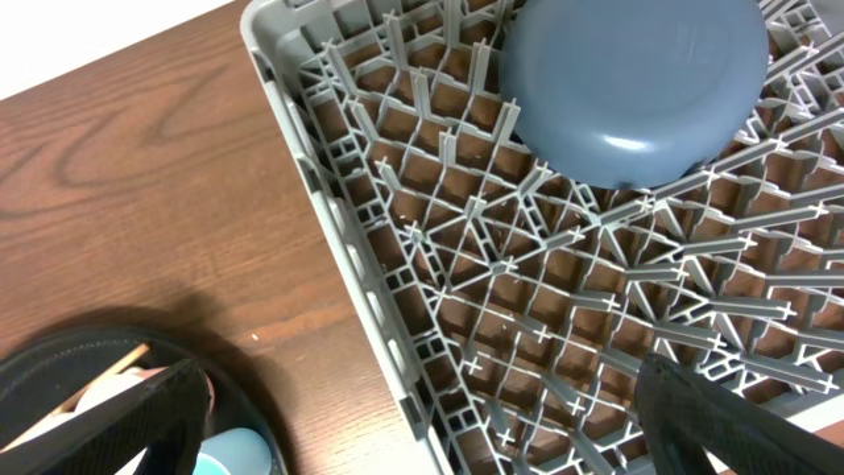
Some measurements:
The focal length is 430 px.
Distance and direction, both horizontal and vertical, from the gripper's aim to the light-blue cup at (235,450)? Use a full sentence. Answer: Relative to where the gripper currently aims, the light-blue cup at (235,450) lies 14.6 cm to the left and 22.4 cm down.
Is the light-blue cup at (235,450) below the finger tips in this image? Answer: Yes.
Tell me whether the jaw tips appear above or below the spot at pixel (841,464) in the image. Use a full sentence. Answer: The jaw tips appear above the spot at pixel (841,464) in the image.
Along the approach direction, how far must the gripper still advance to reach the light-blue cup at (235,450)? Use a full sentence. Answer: The axial distance from the jaws to the light-blue cup at (235,450) is 16.3 cm.
